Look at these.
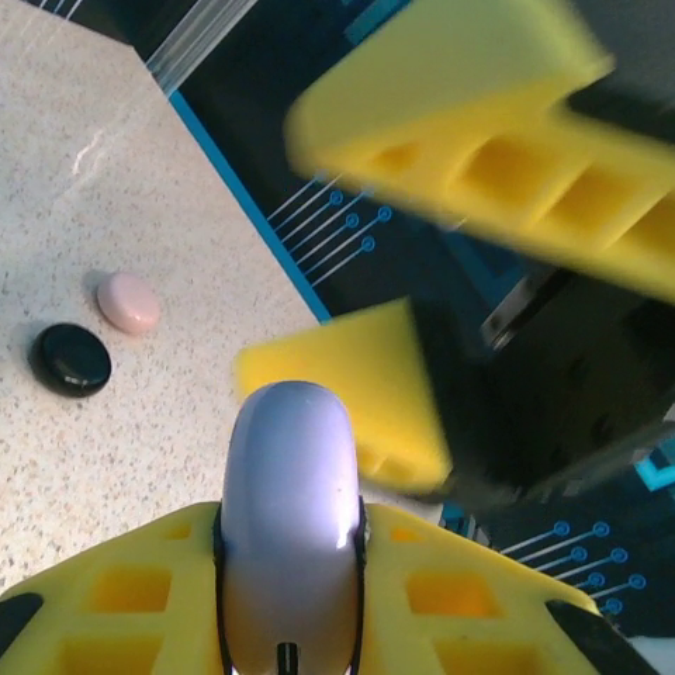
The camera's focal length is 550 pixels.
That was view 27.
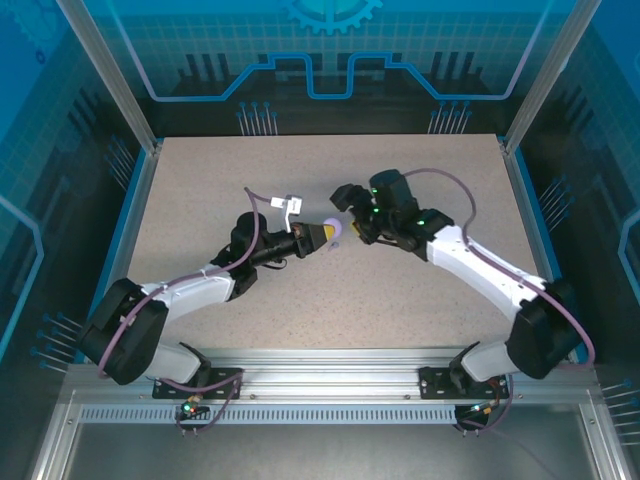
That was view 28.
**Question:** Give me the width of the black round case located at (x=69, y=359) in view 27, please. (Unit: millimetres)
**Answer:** 48 mm

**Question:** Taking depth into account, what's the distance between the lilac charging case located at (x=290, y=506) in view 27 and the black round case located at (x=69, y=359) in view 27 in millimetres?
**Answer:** 278 mm

